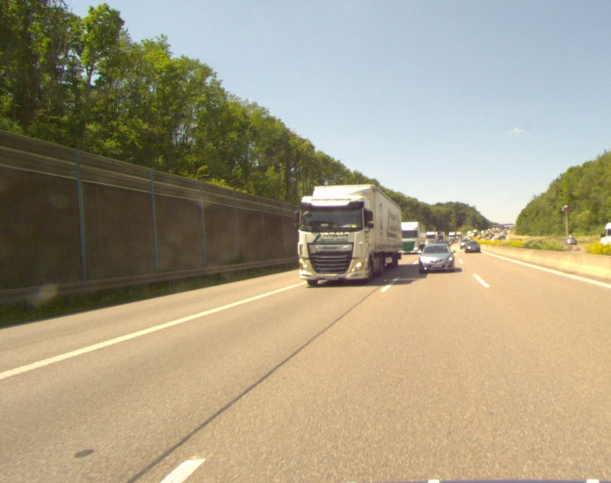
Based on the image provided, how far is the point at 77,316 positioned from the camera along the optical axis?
1459 centimetres

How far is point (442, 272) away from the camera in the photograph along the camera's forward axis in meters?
22.1

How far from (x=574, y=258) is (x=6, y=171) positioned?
2004 cm

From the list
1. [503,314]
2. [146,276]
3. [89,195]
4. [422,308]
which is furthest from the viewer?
[146,276]

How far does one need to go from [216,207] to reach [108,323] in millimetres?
14630

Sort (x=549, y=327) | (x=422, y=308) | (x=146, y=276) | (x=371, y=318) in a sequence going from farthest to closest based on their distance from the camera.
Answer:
(x=146, y=276), (x=422, y=308), (x=371, y=318), (x=549, y=327)

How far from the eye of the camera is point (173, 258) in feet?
75.4

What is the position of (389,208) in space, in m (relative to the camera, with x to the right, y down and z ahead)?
(4.53, -1.70, 24.24)

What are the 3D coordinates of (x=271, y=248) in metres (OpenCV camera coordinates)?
(-1.79, 0.50, 34.13)

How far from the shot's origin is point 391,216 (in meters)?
25.5

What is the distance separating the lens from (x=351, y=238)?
56.9ft

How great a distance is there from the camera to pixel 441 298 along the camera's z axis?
12945 millimetres

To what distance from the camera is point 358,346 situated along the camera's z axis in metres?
7.69

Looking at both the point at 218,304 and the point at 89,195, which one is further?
the point at 89,195

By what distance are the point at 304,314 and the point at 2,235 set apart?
28.6ft

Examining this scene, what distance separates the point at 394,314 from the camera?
10684mm

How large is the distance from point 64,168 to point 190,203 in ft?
24.1

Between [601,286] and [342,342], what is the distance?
9886 mm

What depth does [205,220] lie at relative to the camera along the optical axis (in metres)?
25.9

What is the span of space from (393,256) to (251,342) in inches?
758

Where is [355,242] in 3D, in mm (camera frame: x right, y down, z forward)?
(1978, 52, 17324)

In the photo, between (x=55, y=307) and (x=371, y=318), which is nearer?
(x=371, y=318)

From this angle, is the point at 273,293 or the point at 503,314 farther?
the point at 273,293
